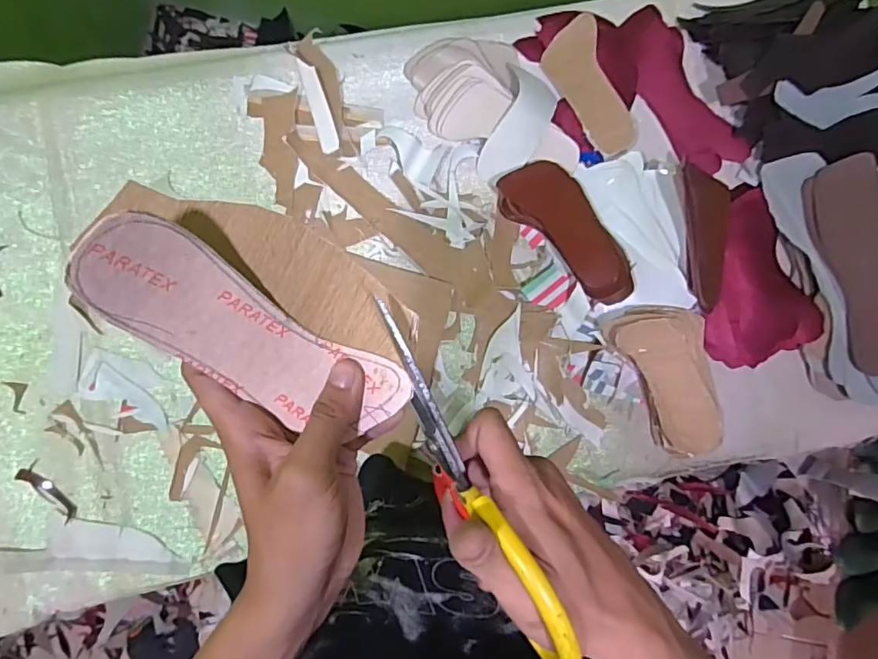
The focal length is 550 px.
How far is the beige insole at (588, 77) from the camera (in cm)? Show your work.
Edges: (564, 27), (613, 158)
Real size ≈ 17.3 cm
Size in pixels = √((613 − 564)² + (158 − 27)²) = 140 px
Depth = focal length × real size ÷ size in pixels = 550 × 17.3 ÷ 140 = 68.0 cm
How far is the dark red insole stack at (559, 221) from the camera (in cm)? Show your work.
Edges: (507, 173), (631, 293)
Real size ≈ 20.8 cm
Size in pixels = √((631 − 507)² + (293 − 173)²) = 173 px
Depth = focal length × real size ÷ size in pixels = 550 × 20.8 ÷ 173 = 66.1 cm
